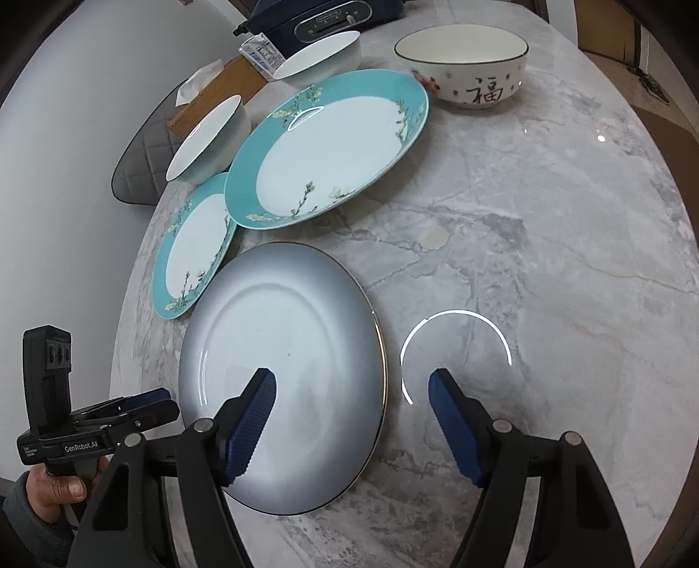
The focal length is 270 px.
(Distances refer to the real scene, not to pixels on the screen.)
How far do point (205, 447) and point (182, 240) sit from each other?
13.01 inches

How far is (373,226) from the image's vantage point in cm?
18.0

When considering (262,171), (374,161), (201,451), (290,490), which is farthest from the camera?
(262,171)

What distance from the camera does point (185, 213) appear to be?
0.314 meters

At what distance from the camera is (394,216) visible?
17.5 cm

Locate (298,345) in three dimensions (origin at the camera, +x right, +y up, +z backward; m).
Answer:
(-0.036, -0.029, -0.181)

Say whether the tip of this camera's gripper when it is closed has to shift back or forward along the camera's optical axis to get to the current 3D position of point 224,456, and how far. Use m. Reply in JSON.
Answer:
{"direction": "back", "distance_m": 0.064}

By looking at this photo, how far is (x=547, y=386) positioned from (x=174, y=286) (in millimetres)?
371

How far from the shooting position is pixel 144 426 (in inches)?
5.71

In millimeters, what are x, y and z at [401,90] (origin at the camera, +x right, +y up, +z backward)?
(46, 191, -182)

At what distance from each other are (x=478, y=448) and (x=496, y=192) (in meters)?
0.154

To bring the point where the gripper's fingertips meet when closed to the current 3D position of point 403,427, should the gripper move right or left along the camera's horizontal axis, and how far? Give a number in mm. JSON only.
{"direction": "right", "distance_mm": 29}

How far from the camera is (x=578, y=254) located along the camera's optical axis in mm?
114

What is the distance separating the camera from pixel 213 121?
31.6 cm

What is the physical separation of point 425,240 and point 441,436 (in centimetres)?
11.7

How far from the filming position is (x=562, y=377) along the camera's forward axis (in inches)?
4.13

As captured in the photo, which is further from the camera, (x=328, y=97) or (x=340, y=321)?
(x=328, y=97)

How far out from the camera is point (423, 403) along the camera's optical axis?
0.444 ft

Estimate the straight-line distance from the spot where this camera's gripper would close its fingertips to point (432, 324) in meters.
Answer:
0.054

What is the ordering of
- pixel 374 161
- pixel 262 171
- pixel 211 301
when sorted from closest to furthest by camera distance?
pixel 374 161 → pixel 211 301 → pixel 262 171

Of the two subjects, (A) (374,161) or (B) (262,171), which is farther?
(B) (262,171)

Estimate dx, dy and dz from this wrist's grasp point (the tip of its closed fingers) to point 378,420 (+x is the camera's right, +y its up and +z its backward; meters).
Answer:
(0.014, -0.026, -0.006)

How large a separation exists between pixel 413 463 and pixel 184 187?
0.513 metres

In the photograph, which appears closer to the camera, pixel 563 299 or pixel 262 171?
pixel 563 299

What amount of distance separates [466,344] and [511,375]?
0.102 feet

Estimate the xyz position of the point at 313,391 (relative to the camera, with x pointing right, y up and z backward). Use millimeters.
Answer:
(-24, -57, -166)

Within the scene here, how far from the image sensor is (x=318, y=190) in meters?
0.213
